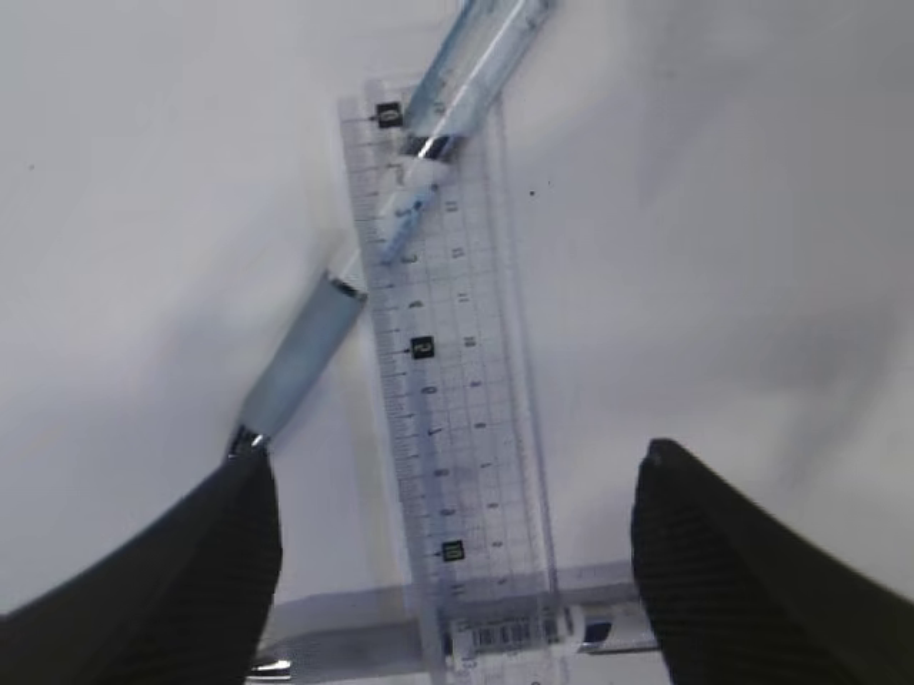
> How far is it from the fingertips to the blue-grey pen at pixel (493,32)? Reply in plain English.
The blue-grey pen at pixel (493,32) sits 89 millimetres from the gripper's fingertips.
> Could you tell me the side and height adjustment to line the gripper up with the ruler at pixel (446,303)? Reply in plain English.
You point straight at the ruler after moving 1 millimetre left and 10 millimetres up.
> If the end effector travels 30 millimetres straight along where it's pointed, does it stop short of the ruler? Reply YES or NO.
YES.
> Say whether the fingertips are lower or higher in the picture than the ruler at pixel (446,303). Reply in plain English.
The fingertips are lower in the picture.
